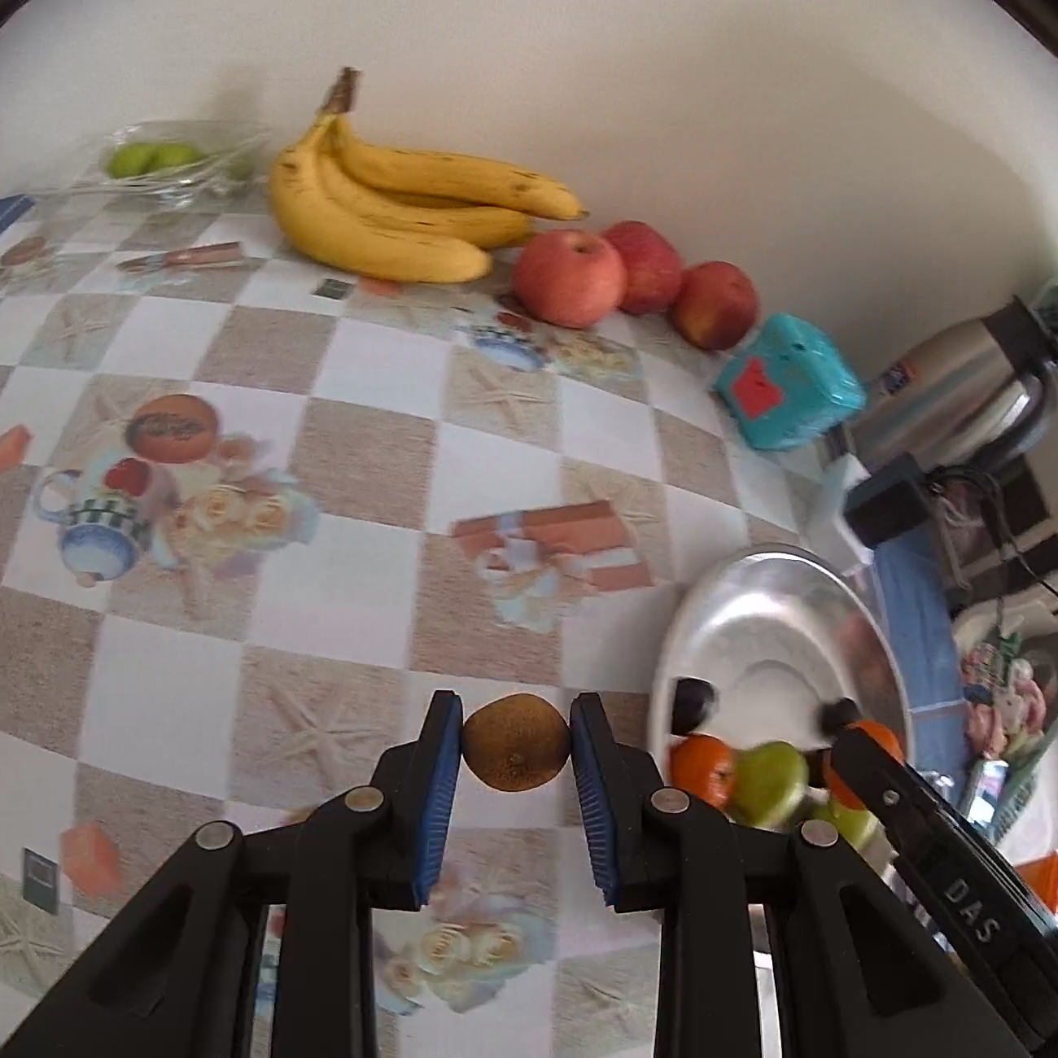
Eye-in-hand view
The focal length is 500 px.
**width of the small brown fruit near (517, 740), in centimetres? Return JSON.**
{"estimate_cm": 2.5}

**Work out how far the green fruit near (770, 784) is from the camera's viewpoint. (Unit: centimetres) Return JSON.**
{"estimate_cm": 19.4}

